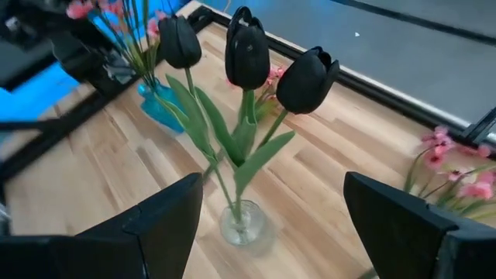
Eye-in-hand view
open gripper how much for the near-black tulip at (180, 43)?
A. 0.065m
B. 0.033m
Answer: B
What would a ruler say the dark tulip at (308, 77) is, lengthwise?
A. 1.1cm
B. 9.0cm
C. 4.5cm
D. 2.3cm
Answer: C
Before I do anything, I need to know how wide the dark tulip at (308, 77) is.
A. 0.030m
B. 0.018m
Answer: A
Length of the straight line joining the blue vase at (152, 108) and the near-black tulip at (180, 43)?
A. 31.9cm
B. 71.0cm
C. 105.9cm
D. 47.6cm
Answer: A
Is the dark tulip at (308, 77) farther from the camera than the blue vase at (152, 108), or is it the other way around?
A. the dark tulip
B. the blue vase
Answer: B
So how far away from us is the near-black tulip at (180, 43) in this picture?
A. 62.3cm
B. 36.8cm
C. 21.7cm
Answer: C
